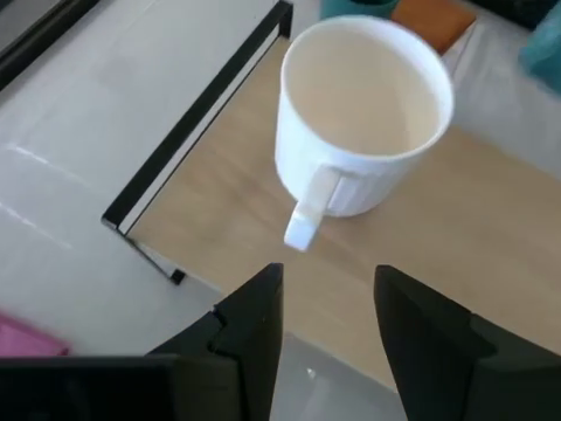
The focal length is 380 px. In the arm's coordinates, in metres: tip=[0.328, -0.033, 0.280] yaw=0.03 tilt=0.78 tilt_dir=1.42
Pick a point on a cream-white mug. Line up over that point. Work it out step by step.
Cream-white mug: at (357, 59)
Going straight down, the gripper lands at: (258, 351)
Offset right in the image ≈ 0.030 m
Offset up in the image ≈ 0.132 m
Image right, in the arm's axes = (cos(yaw), sin(yaw)) = (cos(0.03), sin(0.03)) = (1.000, 0.030)
Image up, in the arm's axes = (-sin(yaw), cos(yaw)) = (-0.030, 1.000)
Move = offset right × image right + offset up × image up = 0.030 × (1.000, 0.030) + 0.132 × (-0.030, 1.000) = (0.026, 0.133) m
New position = tip + move = (0.328, -0.033) + (0.026, 0.133) = (0.354, 0.100) m
Length of the move = √(0.026² + 0.133²) = 0.136 m
Already lined up (within 0.02 m)? 0.136 ≥ 0.02, so no
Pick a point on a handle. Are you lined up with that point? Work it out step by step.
Handle: at (310, 209)
Going straight down, the gripper lands at: (258, 351)
Offset right in the image ≈ 0.004 m
Offset up in the image ≈ 0.044 m
Image right, in the arm's axes = (cos(yaw), sin(yaw)) = (cos(0.03), sin(0.03)) = (1.000, 0.030)
Image up, in the arm's axes = (-sin(yaw), cos(yaw)) = (-0.030, 1.000)
Move = offset right × image right + offset up × image up = 0.004 × (1.000, 0.030) + 0.044 × (-0.030, 1.000) = (0.003, 0.044) m
New position = tip + move = (0.328, -0.033) + (0.003, 0.044) = (0.331, 0.011) m
Length of the move = √(0.003² + 0.044²) = 0.044 m
Lined up (within 0.02 m)? 0.044 ≥ 0.02, so no
